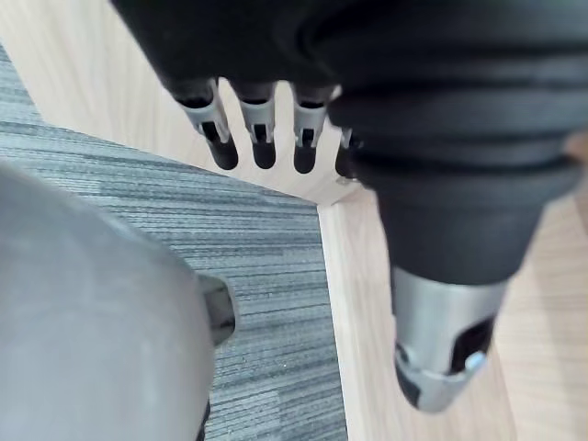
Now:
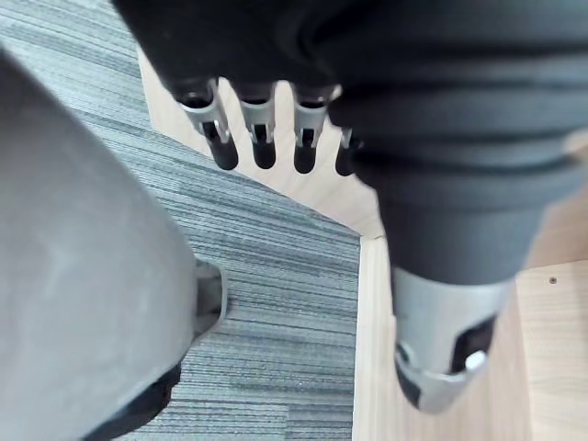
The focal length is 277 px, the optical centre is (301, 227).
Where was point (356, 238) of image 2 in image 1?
[313, 208]
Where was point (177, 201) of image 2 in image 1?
[102, 205]
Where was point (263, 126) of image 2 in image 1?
on the gripper
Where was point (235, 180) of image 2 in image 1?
[167, 168]
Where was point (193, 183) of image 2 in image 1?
[116, 180]
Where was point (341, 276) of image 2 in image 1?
[305, 249]
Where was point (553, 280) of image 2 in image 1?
hidden
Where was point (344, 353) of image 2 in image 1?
[322, 324]
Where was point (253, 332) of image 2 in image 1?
hidden
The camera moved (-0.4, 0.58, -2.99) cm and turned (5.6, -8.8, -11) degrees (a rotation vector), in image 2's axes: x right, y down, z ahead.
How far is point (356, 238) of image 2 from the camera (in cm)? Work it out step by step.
Match in image 1: (313, 208)
Lens distortion: small
With the camera's turn undone = (313, 208) rotated by (-5.6, 8.8, 11) degrees = (357, 242)
Shift in y = 242 - 238 = 4 px, too small to triangulate
Depth: about 57.7 cm
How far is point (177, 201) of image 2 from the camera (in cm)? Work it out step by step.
Match in image 1: (102, 205)
Lens distortion: small
With the camera's turn undone = (102, 205) rotated by (-5.6, 8.8, 11) degrees = (166, 203)
Shift in x = 166 - 177 = -11 px
Pixels from centre = 166 - 301 = -135 px
Depth = (focal length * move right - pixels from centre * move ahead) / shift = (277 * (-0.4) - (-135) * (-2.99)) / (-11) = (-110.8 - 403.65) / (-11) = -514.45 / (-11) = 46.8 cm
